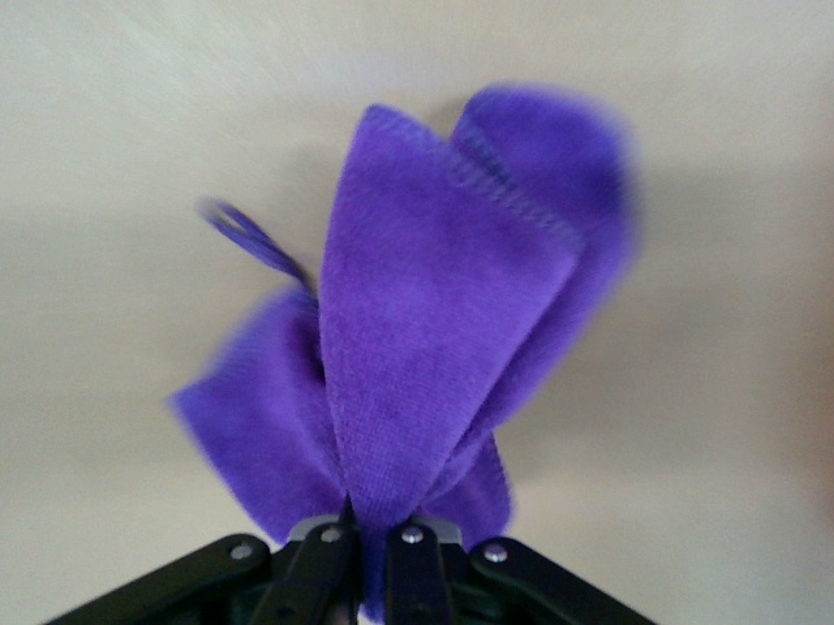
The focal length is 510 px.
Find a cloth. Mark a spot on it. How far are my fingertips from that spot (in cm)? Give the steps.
Where the fingertips would meet: pixel (387, 498), depth ≈ 16.4 cm
Cloth: pixel (476, 248), depth ≈ 16.1 cm
Forward = object depth - fingertip depth = 16.1 - 16.4 = -0.3 cm
Right of the fingertips ≈ 2.9 cm
Down from the fingertips ≈ -8.1 cm
Total distance = √(forward² + right² + down²) = √((-0.3)² + 2.9² + (-8.1)²) = 8.6 cm
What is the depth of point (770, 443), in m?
0.244
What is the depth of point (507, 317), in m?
0.159
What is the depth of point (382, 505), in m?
0.135
